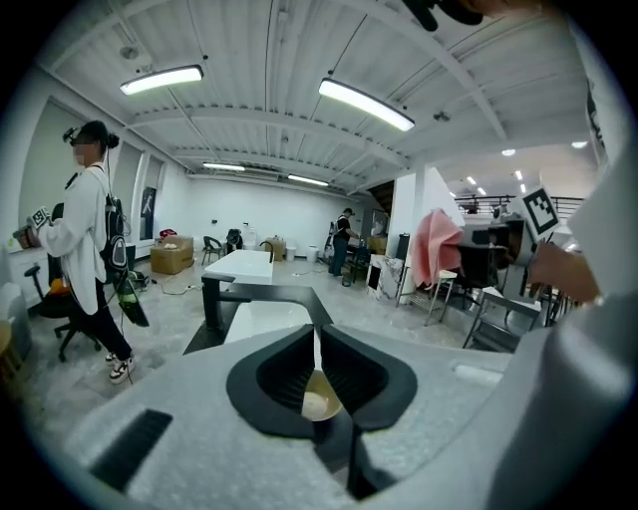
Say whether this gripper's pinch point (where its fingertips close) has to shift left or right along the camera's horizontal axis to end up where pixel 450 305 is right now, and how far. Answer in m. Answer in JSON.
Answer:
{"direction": "right", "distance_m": 2.067}

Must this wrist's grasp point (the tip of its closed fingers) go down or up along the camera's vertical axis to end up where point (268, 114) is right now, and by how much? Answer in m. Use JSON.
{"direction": "up", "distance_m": 2.182}

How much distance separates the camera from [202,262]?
299.2 centimetres

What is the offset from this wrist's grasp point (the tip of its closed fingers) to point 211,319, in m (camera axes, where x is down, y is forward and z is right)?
(0.165, 0.278, -0.342)

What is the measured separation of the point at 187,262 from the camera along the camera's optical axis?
2567 millimetres

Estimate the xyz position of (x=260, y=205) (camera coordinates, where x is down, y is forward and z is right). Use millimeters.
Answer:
(-1418, 4534, -1847)

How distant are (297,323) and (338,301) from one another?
2.00m

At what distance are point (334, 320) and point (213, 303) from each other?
1750 millimetres

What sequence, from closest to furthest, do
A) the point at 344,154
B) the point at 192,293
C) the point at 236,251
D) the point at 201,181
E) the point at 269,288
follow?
1. the point at 269,288
2. the point at 192,293
3. the point at 236,251
4. the point at 344,154
5. the point at 201,181

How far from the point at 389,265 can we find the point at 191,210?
5.70m

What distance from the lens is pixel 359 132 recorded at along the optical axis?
7.243 feet

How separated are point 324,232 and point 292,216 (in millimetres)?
1227

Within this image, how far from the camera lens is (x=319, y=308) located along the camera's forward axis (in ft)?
2.22

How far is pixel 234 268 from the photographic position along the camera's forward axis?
1608 mm

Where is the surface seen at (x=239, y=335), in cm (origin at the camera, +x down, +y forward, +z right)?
(28.3, 42.4, -26.0)

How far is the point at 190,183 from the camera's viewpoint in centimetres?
375.4

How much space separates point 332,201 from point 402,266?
3413 millimetres

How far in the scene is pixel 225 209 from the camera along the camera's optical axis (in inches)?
167.23

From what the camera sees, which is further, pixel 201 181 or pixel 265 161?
pixel 201 181

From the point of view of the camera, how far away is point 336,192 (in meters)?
5.04

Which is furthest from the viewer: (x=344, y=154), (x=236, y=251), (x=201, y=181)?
(x=201, y=181)

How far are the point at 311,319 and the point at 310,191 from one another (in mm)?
4796

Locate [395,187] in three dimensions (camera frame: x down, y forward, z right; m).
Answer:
(-1.515, 3.272, 1.869)

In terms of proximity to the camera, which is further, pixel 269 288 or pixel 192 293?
pixel 192 293

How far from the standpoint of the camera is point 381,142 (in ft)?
7.74

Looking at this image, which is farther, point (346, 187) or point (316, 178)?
point (346, 187)

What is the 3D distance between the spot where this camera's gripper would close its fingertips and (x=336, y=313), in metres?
2.14
